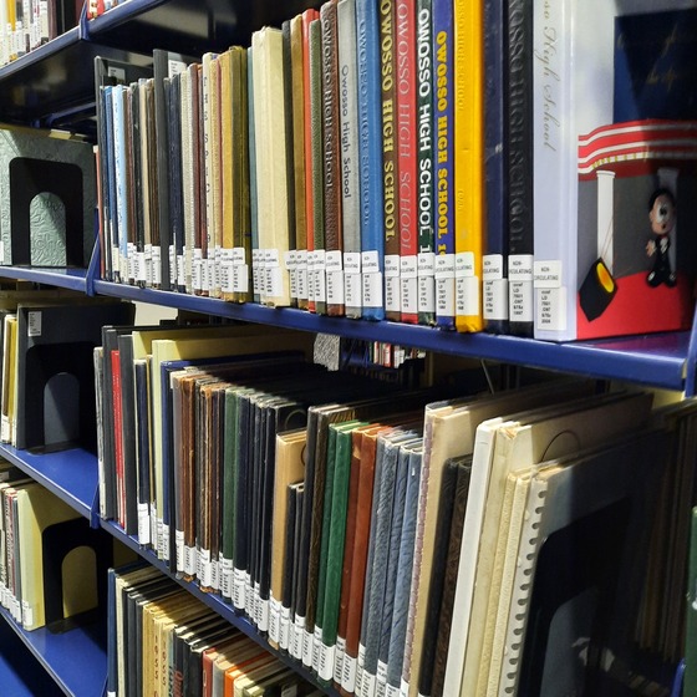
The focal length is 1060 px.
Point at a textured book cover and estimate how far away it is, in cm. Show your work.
Location: (271, 164)
Edges: (266, 28), (276, 306)
Size in the image = √((276 − 266)² + (306 − 28)²) = 278 px
True size ≈ 27.8 cm
Distance from the camera = focal length × true size ÷ size in the image = 1060 × 27.8 ÷ 278 = 106.0 cm
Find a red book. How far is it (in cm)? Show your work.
Location: (309, 142)
Edges: (306, 10), (311, 311)
Size in the image = √((311 − 306)² + (311 − 10)²) = 301 px
True size ≈ 28.5 cm
Distance from the camera = focal length × true size ÷ size in the image = 1060 × 28.5 ÷ 301 = 100.4 cm
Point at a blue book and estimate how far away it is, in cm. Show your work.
Location: (378, 553)
Edges: (364, 692), (391, 433)
Size in the image = √((391 − 364)² + (692 − 433)²) = 260 px
True size ≈ 24.5 cm
Distance from the camera = focal length × true size ÷ size in the image = 1060 × 24.5 ÷ 260 = 99.9 cm
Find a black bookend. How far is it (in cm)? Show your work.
Location: (72, 570)
Edges: (64, 630), (80, 518)
Size in the image = √((80 − 64)² + (630 − 518)²) = 113 px
True size ≈ 19.1 cm
Distance from the camera = focal length × true size ÷ size in the image = 1060 × 19.1 ÷ 113 = 179.2 cm
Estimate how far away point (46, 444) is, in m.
1.773
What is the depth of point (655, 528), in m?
0.936
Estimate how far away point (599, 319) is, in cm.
84.1
